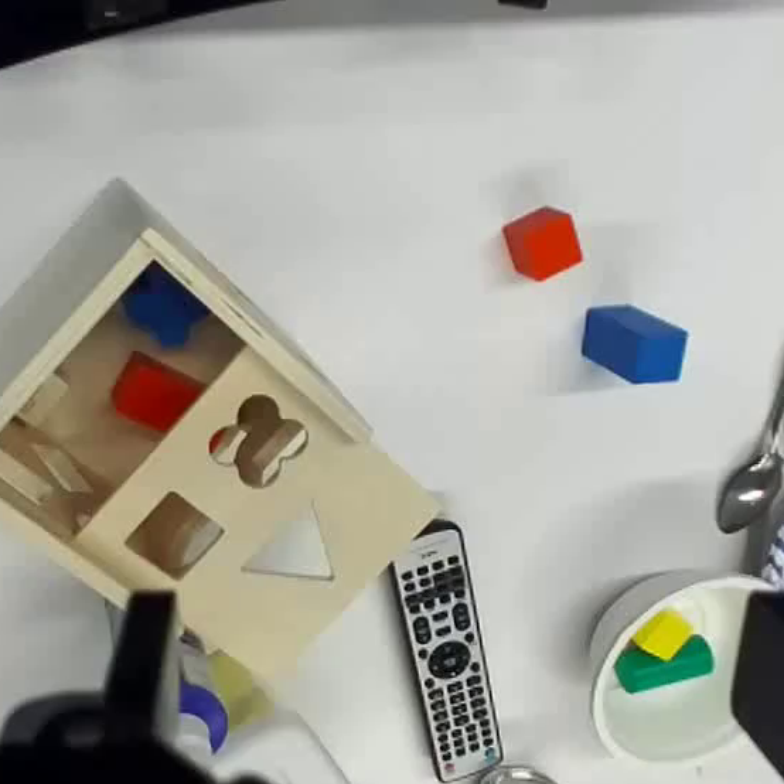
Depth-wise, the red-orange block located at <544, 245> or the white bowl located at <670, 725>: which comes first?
red-orange block
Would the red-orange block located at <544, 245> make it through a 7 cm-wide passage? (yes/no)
yes
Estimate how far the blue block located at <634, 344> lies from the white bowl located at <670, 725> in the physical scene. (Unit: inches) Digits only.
12.3
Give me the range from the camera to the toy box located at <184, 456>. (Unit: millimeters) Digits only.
469
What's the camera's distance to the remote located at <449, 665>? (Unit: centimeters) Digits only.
68.9
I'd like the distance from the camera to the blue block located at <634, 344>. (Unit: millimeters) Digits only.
579
